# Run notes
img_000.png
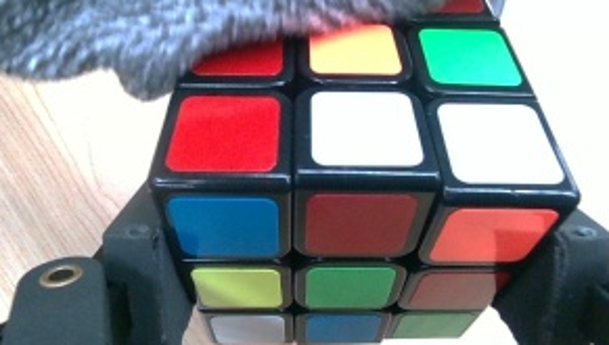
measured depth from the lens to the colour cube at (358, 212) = 6.6 cm.
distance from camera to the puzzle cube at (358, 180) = 6.2 cm.
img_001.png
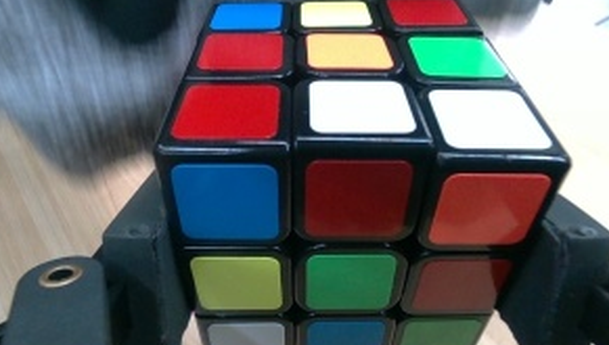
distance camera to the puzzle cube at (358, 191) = 6.7 cm.
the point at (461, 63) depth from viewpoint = 7.7 cm.
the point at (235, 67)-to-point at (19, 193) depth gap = 18.3 cm.
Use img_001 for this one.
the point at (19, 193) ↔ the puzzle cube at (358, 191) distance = 25.6 cm.
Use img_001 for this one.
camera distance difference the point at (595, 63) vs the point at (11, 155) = 13.0 cm.
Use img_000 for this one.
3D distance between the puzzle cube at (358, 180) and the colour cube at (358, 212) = 0.6 cm.
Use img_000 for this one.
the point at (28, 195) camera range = 15.4 cm.
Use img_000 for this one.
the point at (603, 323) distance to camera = 6.8 cm.
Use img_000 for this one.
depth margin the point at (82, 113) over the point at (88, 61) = 9.7 cm.
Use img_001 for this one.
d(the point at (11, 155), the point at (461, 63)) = 28.7 cm.
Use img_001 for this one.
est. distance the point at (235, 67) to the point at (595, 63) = 43.7 cm.
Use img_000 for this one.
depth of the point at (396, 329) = 9.3 cm.
